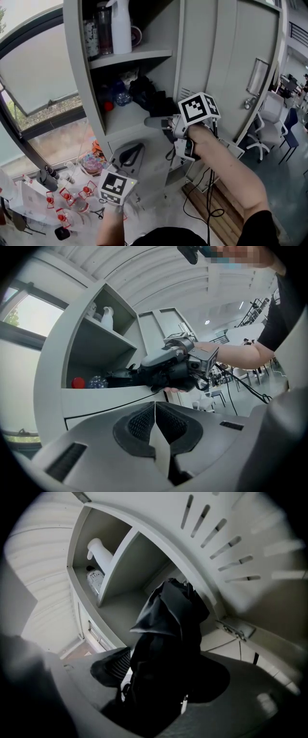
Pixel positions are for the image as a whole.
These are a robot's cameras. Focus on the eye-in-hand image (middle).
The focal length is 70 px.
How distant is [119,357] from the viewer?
366 millimetres

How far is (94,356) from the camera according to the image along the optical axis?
0.949ft

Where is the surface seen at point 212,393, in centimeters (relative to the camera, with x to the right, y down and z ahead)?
(146.4, 63.5, 148.8)

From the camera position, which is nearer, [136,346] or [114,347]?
[114,347]

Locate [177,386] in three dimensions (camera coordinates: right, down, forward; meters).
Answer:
(0.054, 0.044, 0.164)

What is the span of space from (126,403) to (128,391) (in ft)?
0.073

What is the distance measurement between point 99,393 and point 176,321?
0.414 m

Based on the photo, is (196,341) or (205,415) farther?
(196,341)

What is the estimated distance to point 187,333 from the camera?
19.9 centimetres

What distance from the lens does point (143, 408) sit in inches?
3.27

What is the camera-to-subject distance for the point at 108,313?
0.241 metres

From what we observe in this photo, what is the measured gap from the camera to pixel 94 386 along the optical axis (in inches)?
6.18

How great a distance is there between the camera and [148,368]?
0.482 ft

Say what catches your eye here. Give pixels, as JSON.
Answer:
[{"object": "umbrella", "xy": [126, 377]}]

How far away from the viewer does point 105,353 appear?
30.3 cm

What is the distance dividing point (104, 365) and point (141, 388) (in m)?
0.368

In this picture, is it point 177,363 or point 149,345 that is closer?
point 177,363

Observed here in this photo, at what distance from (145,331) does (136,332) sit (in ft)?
0.175
